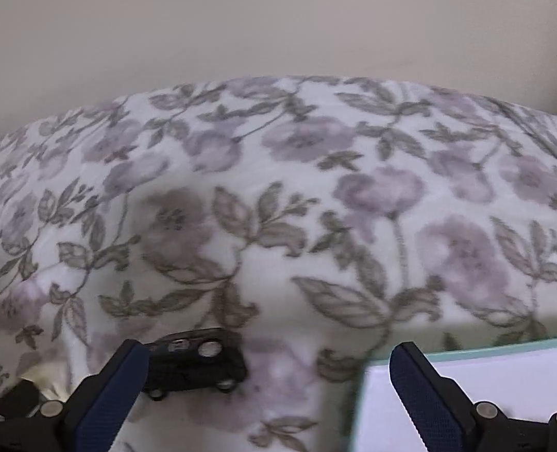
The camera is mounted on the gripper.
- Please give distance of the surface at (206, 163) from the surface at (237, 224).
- Around 7.1 centimeters.
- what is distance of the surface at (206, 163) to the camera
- Around 26.1 centimeters.
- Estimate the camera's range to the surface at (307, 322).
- Around 18.0 centimeters.
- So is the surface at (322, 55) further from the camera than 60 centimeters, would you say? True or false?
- False.
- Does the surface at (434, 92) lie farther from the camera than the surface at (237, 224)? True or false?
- True.
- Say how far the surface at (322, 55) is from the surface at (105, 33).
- Around 26.4 centimeters.
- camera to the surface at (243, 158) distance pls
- Around 25.9 centimeters.
